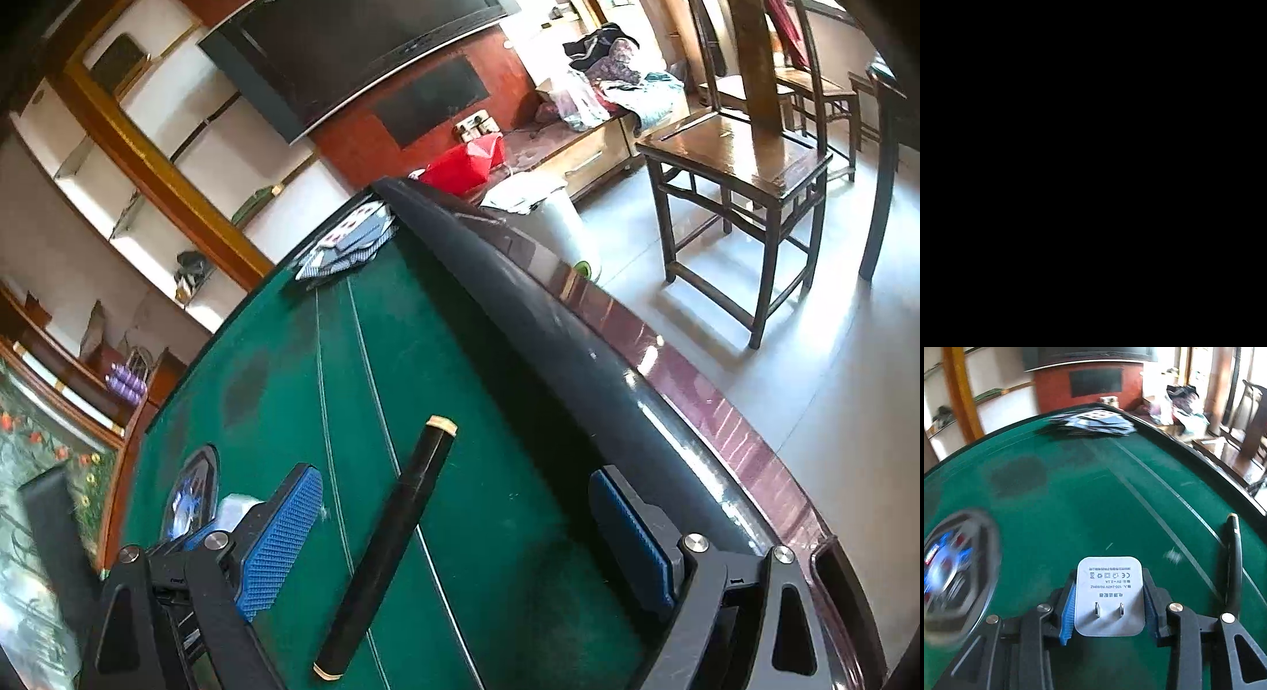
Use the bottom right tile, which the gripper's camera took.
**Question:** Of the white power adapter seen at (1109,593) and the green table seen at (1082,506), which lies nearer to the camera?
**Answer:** the white power adapter

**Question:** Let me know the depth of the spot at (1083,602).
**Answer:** 9.2 cm

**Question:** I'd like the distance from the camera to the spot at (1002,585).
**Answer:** 14.5 cm

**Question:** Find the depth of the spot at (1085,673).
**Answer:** 9.4 cm

